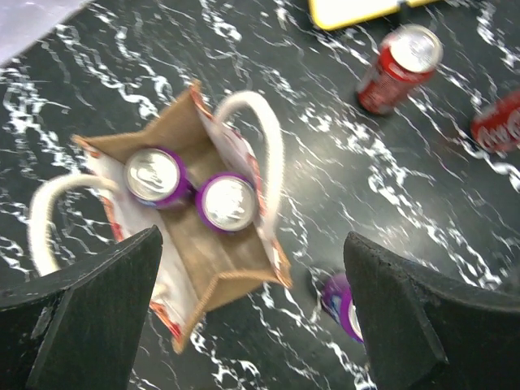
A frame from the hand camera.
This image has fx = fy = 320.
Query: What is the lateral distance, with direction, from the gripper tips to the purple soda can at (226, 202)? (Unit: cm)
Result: Looks like 2.8 cm to the left.
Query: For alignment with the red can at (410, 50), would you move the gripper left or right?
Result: I'm going with right.
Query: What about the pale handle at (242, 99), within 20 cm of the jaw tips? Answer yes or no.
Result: yes
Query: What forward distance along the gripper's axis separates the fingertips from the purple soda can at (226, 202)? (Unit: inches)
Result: Roughly 5.0 in.
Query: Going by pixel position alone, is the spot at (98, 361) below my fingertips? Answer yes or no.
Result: Yes.
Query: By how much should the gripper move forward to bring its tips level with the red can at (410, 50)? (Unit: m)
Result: 0.265 m from the fingertips.
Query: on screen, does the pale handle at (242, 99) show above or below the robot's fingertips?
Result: The pale handle at (242, 99) appears above the robot's fingertips in the image.
